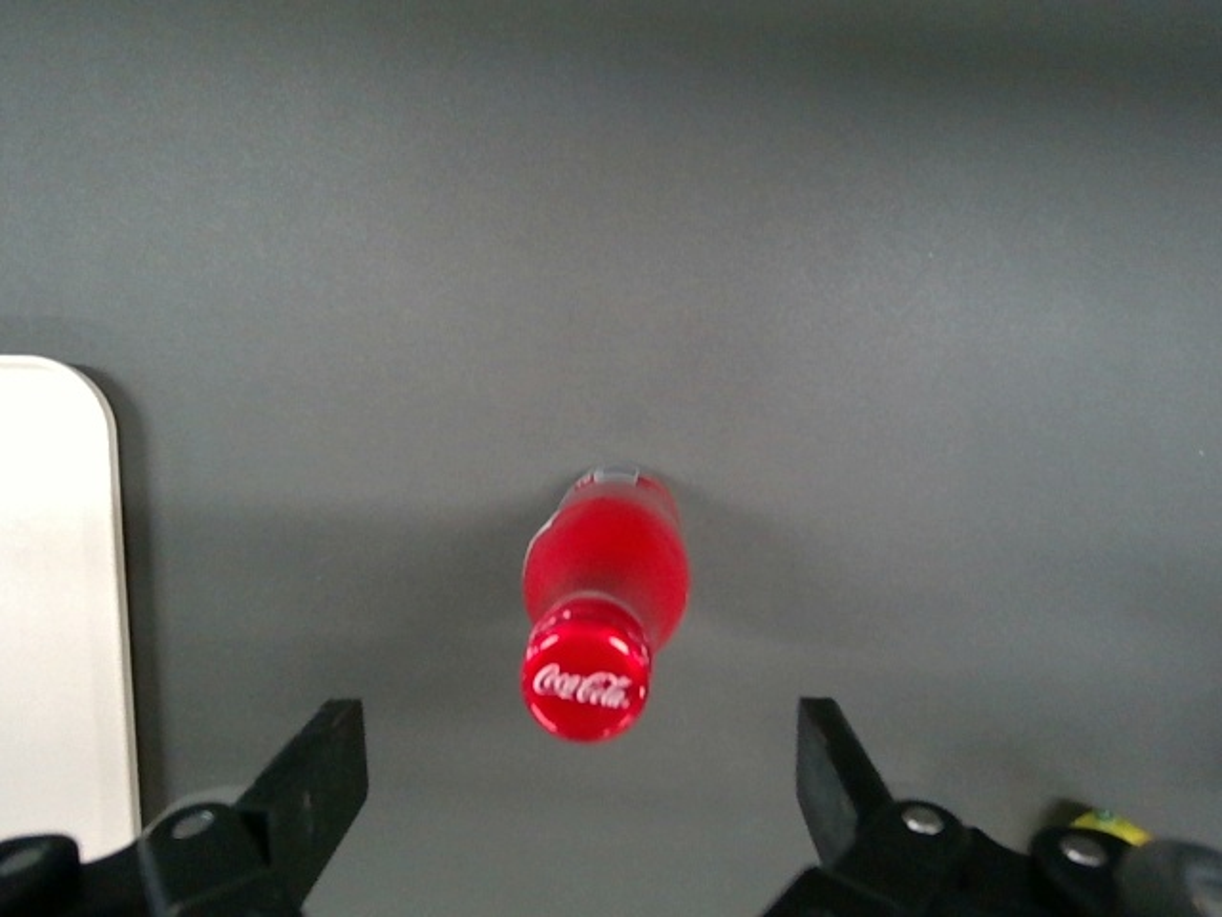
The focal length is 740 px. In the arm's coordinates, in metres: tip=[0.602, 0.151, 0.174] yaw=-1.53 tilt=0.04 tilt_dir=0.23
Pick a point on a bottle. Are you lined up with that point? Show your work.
Bottle: at (596, 602)
Spot straight below the gripper: (573, 709)
Gap right in the image ≈ 0.005 m
Gap up in the image ≈ 0.021 m
Image right, in the arm's axes = (cos(yaw), sin(yaw)) = (cos(-1.53), sin(-1.53)) = (0.041, -0.999)
Image up, in the arm's axes = (-sin(yaw), cos(yaw)) = (0.999, 0.041)
Move = gap right * image right + gap up * image up = 0.005 * (0.041, -0.999) + 0.021 * (0.999, 0.041) = (0.021, -0.004) m
Target = tip + move = (0.602, 0.151) + (0.021, -0.004) = (0.623, 0.147) m
Length of the move = sqrt(0.021^2 + (-0.004)^2) = 0.021 m
Lined up (within 0.02 m)? 0.021 >= 0.02, so no
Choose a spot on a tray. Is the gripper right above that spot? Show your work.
Tray: at (58, 595)
Spot straight below the gripper: (573, 709)
Gap right in the image ≈ -0.239 m
Gap up in the image ≈ -0.016 m, after correcting for the viewing angle (in raw pixels, the point is above the landing spot)
Image right, in the arm's axes = (cos(yaw), sin(yaw)) = (cos(-1.53), sin(-1.53)) = (0.041, -0.999)
Image up, in the arm's axes = (-sin(yaw), cos(yaw)) = (0.999, 0.041)
Move = gap right * image right + gap up * image up = -0.239 * (0.041, -0.999) + (-0.016) * (0.999, 0.041) = (-0.026, 0.238) m
Target = tip + move = (0.602, 0.151) + (-0.026, 0.238) = (0.576, 0.389) m
Length of the move = sqrt((-0.026)^2 + 0.238^2) = 0.239 m
Lined up (within 0.02 m)? 0.239 >= 0.02, so no
